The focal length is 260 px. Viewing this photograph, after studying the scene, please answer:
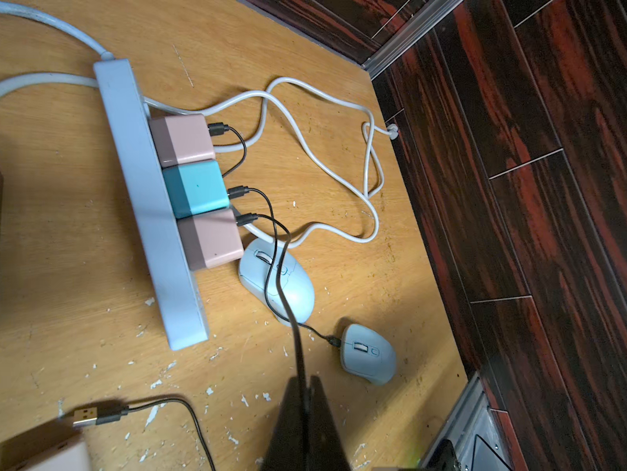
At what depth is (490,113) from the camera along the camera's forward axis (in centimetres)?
53.3

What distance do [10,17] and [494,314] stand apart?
78.2 centimetres

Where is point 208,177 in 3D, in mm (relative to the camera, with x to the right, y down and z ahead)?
(-89, -46, 218)

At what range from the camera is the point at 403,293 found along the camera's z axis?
1.634ft

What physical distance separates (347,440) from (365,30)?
0.682 metres

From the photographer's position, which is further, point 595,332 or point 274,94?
point 595,332

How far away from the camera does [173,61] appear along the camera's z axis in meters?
0.292

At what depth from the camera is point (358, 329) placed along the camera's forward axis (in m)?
0.355

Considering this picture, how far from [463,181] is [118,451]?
65.3cm

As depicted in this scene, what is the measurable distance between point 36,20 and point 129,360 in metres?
0.277

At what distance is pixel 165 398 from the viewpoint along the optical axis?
20.6 centimetres

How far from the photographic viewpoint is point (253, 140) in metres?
0.332

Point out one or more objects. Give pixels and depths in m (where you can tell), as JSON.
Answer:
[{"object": "pale blue power strip", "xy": [153, 212], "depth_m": 0.194}, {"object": "thin black cable", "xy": [282, 293]}, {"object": "teal charger", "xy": [194, 189], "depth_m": 0.211}]

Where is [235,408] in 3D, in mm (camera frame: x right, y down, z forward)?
(-74, 152, 242)

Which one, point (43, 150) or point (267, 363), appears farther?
point (267, 363)

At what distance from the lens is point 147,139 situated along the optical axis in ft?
0.660

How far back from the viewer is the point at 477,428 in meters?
0.530

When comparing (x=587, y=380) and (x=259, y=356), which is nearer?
(x=259, y=356)
